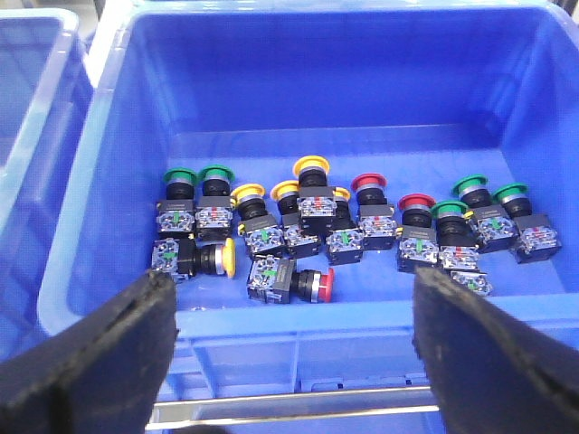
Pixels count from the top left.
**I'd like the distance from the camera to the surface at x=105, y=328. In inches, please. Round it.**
I'd say 3 in.

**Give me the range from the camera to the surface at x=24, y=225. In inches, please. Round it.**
12 in from the camera.

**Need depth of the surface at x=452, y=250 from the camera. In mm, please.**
Roughly 425 mm.

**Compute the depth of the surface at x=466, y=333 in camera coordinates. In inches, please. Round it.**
Maybe 3 in.

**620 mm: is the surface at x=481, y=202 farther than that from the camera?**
No.

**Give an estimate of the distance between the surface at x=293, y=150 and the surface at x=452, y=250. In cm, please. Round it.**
Best guess: 22 cm.

